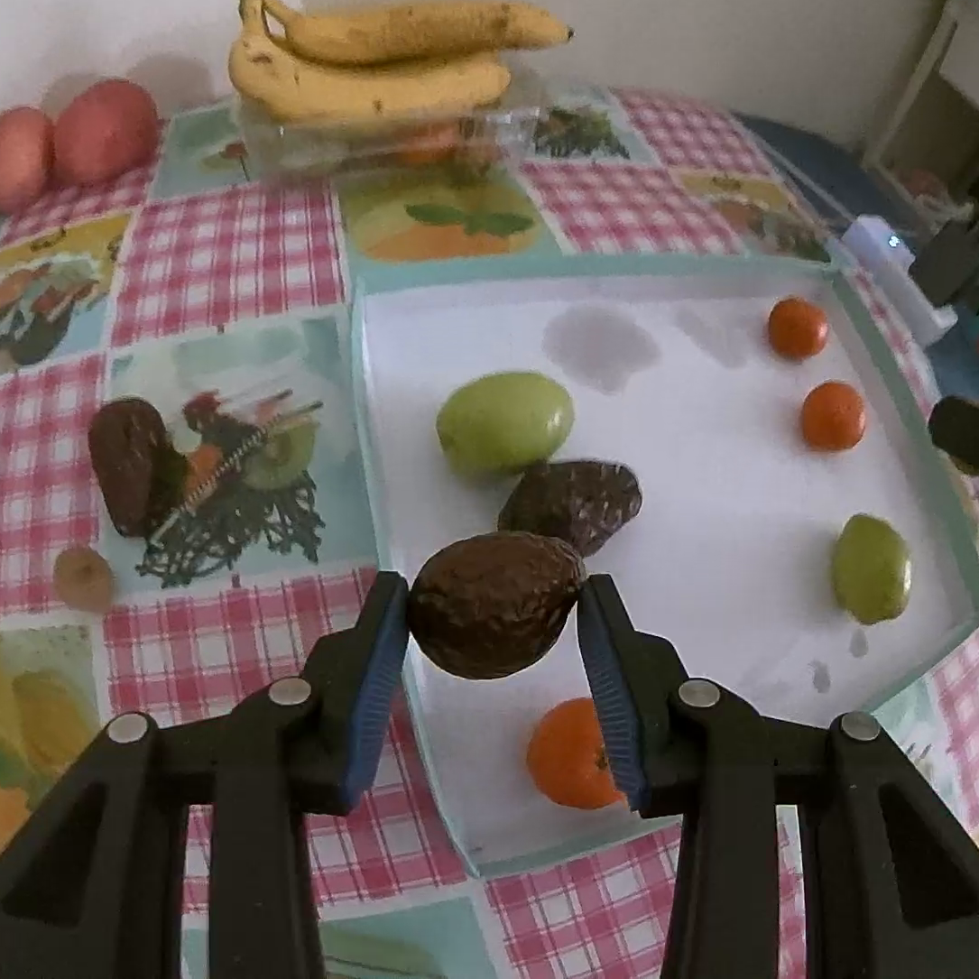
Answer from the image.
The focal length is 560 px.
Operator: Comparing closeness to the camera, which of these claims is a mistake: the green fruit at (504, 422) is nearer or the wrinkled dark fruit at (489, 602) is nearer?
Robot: the green fruit is nearer
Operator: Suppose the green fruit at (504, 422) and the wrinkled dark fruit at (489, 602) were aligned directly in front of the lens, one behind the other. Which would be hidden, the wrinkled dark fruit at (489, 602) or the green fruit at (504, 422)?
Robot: the green fruit
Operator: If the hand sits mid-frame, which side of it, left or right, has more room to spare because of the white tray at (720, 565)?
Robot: left
